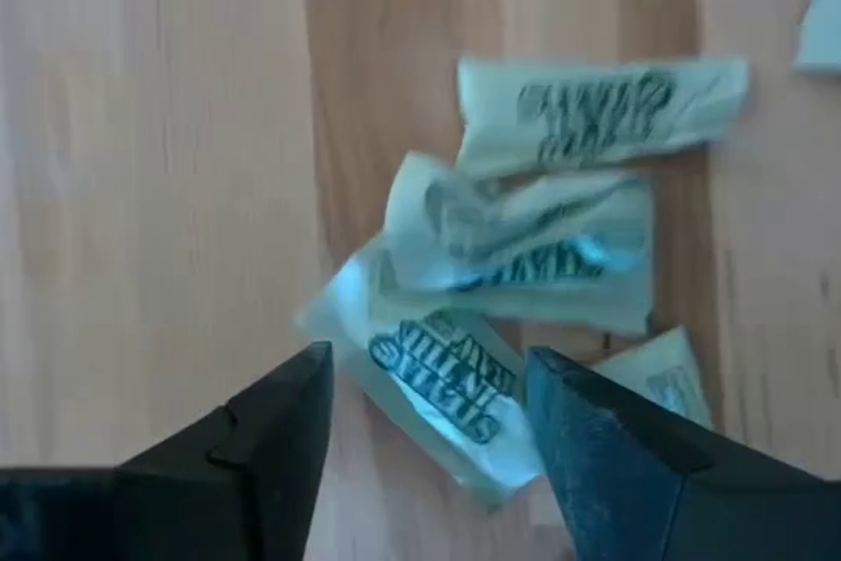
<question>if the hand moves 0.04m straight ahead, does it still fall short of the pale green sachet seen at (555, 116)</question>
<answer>no</answer>
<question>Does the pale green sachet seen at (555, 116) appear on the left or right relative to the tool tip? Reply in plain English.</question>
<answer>Right for the pale green sachet seen at (555, 116).</answer>
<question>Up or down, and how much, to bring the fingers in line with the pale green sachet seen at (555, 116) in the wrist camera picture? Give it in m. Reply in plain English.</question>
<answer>0.053m up in the tool frame.</answer>
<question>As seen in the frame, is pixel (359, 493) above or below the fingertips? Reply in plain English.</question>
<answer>Pixel (359, 493) appears below the fingertips in the frame.</answer>
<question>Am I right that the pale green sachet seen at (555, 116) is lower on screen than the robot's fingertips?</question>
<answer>No.</answer>
